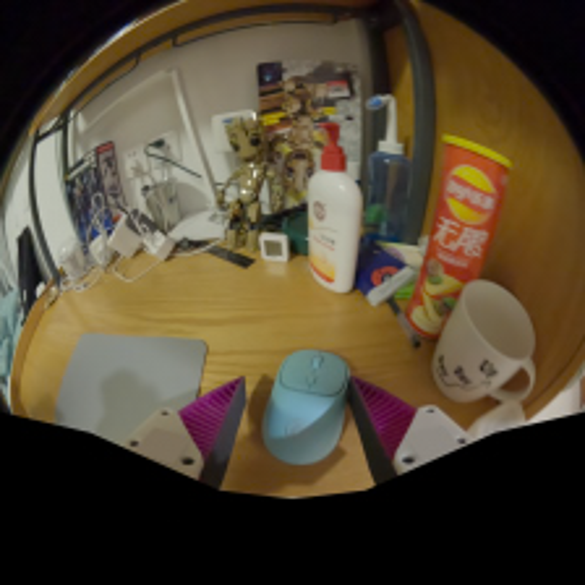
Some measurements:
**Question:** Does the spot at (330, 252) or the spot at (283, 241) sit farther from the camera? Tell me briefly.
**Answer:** The spot at (283, 241), I'd say.

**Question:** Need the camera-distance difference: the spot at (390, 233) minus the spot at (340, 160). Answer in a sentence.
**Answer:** The spot at (390, 233) is 155 mm farther back.

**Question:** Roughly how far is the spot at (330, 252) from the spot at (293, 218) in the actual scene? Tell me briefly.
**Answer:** Somewhere around 177 mm.

